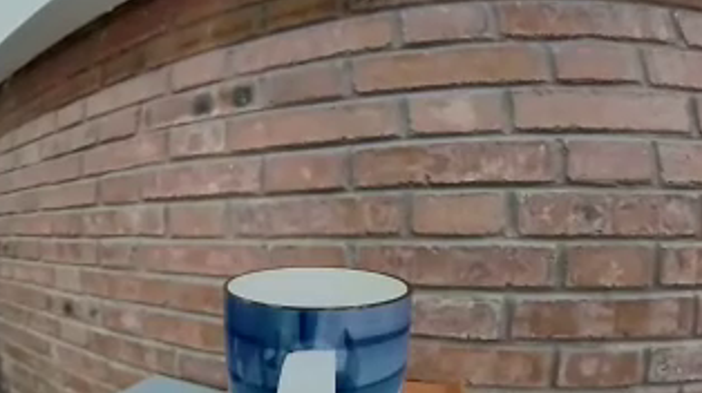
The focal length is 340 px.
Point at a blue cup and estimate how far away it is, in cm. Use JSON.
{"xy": [352, 313], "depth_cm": 11.3}
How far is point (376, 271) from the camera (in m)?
0.39
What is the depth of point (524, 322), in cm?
33.1
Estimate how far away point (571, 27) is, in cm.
29.3
